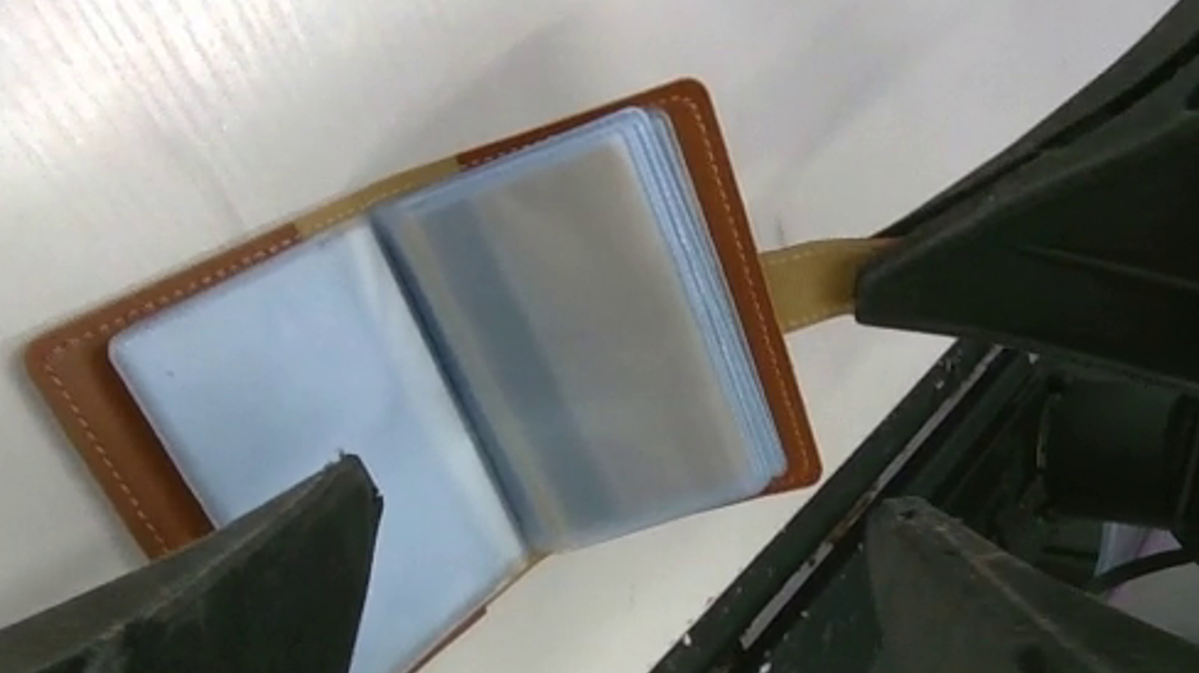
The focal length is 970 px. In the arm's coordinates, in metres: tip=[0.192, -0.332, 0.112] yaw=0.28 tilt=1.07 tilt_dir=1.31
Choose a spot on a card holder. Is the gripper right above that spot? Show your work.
Card holder: pixel (527, 325)
Where the gripper would land: (366, 480)
Gap right in the image ~ 0.031 m
Gap up in the image ~ 0.035 m
Image right, in the arm's axes = (cos(yaw), sin(yaw)) = (cos(0.28), sin(0.28)) = (0.961, 0.276)
Image up, in the arm's axes = (-sin(yaw), cos(yaw)) = (-0.276, 0.961)
Move = gap right * image right + gap up * image up = 0.031 * (0.961, 0.276) + 0.035 * (-0.276, 0.961) = (0.020, 0.042) m
New position = tip + move = (0.192, -0.332) + (0.020, 0.042) = (0.212, -0.290) m
Distance to move = sqrt(0.020**2 + 0.042**2) = 0.047 m
Lined up (within 0.02 m)? 0.047 >= 0.02, so no
